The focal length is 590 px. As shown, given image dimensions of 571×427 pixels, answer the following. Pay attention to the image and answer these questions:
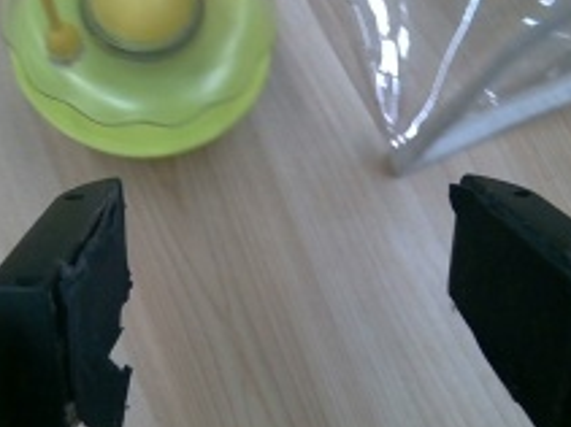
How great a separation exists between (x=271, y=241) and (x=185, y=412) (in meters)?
0.070

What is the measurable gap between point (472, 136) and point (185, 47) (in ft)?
0.442

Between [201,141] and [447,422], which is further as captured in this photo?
[447,422]

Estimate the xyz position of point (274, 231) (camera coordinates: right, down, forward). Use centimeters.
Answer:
(-0.5, 0.7, 23.2)

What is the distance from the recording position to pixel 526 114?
25.4 centimetres

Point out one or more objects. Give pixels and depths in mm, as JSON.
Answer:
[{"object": "toy", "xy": [136, 20], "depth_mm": 170}]

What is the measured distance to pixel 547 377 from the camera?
0.260 feet

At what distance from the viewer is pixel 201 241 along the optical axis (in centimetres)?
22.5

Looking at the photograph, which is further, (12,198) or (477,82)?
(477,82)

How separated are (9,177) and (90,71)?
71 mm

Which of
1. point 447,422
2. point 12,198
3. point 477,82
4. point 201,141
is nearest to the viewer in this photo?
point 201,141

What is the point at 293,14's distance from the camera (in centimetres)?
24.5

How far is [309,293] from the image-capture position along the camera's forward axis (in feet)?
0.760

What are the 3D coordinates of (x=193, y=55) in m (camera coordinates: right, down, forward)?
(-0.028, -0.048, 0.175)

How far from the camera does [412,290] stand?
0.790 feet

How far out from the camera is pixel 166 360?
0.217 metres

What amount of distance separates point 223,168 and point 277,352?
73mm

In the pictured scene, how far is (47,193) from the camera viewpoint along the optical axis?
21.4 cm
